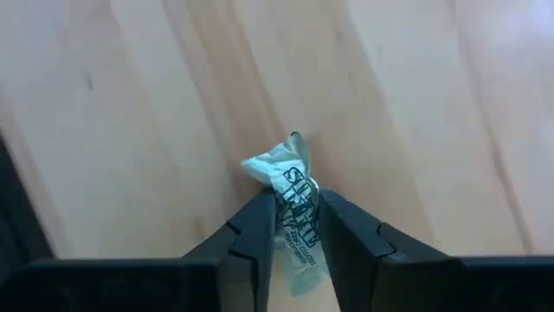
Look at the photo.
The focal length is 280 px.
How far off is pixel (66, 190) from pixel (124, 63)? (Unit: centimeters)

5.3 centimetres

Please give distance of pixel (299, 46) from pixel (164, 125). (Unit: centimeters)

6.2 centimetres

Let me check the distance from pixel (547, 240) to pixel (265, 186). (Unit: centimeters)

12.3 centimetres

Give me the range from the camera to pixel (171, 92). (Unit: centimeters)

10.9 centimetres

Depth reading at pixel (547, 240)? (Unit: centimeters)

12.0 centimetres

